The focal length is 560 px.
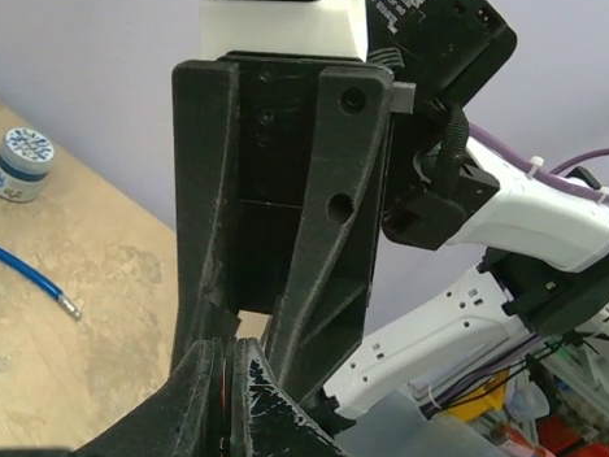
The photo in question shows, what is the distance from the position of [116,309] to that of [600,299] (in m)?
0.509

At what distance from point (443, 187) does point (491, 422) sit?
81.5cm

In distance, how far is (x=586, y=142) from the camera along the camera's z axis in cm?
70.2

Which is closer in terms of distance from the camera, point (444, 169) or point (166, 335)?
point (444, 169)

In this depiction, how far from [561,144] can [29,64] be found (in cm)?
73.0

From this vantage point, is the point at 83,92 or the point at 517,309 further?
the point at 83,92

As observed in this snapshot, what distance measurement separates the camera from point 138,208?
817 mm

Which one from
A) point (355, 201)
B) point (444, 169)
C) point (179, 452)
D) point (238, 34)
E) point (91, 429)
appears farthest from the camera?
point (91, 429)

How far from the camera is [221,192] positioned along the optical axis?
18.2 cm

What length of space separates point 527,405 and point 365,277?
979 mm

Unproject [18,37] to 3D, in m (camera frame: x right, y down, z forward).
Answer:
(-0.409, -0.273, 0.775)

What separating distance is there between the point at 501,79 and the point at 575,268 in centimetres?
30.9

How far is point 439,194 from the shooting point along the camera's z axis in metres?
0.305

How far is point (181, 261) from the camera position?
17.7 cm

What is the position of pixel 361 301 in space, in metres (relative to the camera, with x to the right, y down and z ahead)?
(0.021, 0.027, 0.209)

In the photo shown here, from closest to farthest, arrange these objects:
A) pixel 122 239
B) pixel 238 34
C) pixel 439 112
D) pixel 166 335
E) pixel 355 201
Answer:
1. pixel 355 201
2. pixel 238 34
3. pixel 439 112
4. pixel 166 335
5. pixel 122 239

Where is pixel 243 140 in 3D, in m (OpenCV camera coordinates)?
(-0.022, -0.030, 0.196)

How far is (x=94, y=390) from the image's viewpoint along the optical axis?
568mm

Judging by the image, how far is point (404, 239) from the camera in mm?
317

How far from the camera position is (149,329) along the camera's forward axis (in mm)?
672

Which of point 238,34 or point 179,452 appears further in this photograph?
point 238,34

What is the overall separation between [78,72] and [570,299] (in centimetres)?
68.4

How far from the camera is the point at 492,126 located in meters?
0.713
